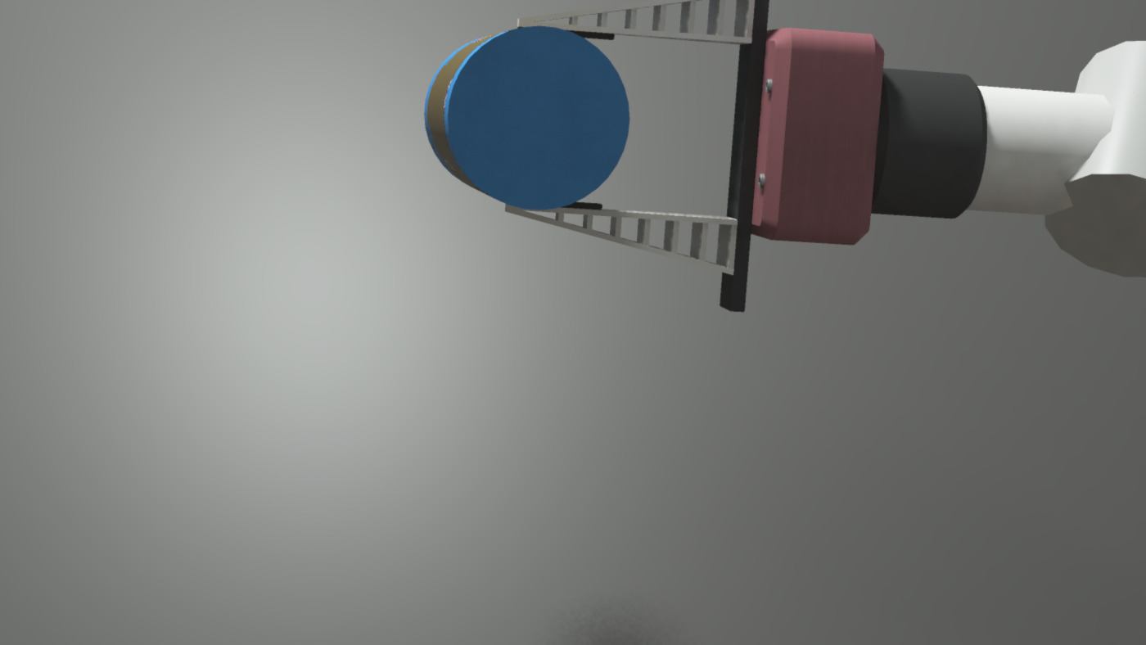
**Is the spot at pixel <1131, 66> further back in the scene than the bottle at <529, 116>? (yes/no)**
yes

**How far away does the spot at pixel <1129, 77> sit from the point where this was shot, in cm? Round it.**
78 cm

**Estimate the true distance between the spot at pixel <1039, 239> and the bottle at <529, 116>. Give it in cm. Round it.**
43 cm

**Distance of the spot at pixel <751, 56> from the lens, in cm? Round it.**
75 cm

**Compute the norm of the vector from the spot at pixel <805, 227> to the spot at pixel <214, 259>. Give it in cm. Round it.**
37 cm

